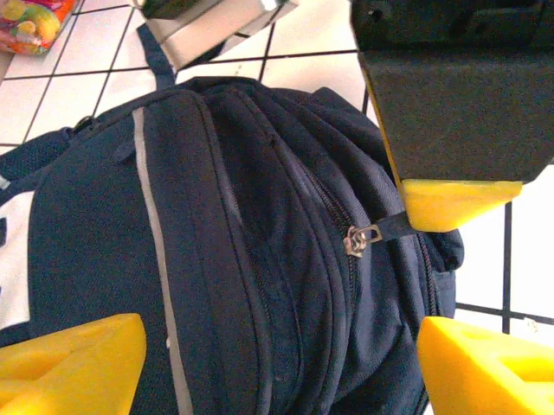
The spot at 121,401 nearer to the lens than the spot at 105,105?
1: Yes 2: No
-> 1
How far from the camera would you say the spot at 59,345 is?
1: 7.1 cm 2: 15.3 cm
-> 1
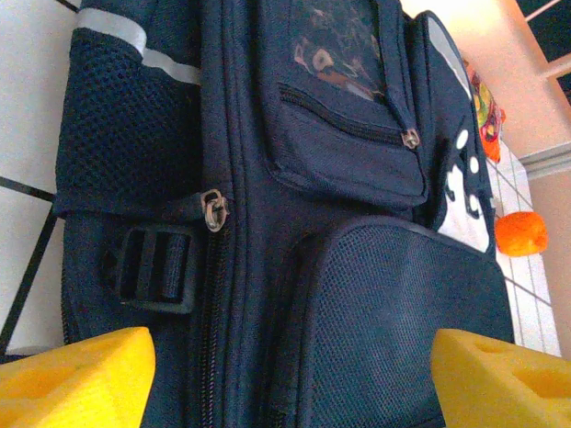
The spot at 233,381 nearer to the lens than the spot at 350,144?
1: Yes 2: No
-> 1
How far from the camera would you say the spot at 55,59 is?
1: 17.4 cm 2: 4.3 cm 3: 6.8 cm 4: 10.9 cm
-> 1
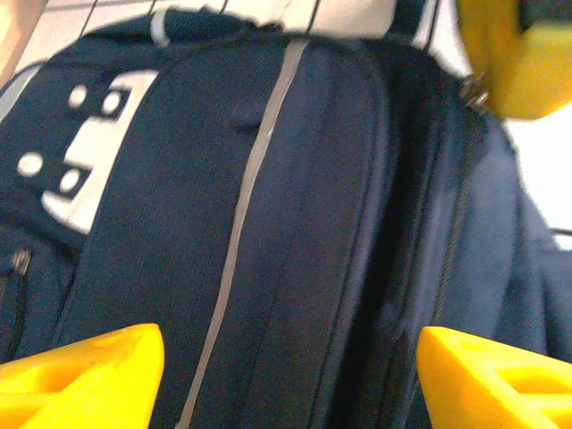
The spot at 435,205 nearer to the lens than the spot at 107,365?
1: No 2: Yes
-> 1
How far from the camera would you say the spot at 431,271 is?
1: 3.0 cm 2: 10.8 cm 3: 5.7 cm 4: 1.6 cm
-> 2
